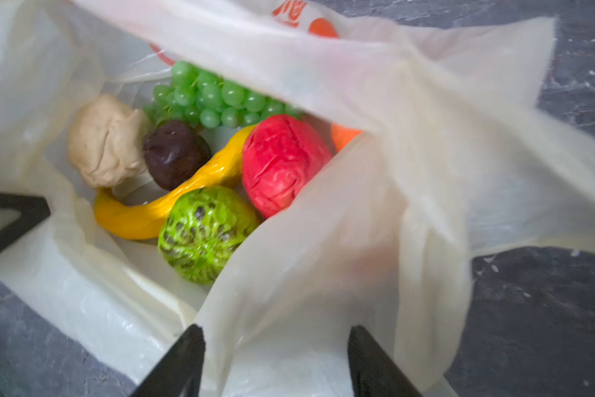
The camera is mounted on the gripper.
If the red fruit at (286,152) were pushed toward the left edge of the photo, would it get horizontally farther from the dark brown ball? no
In standard image coordinates, is the x value of the dark brown ball greater than half the image width? no
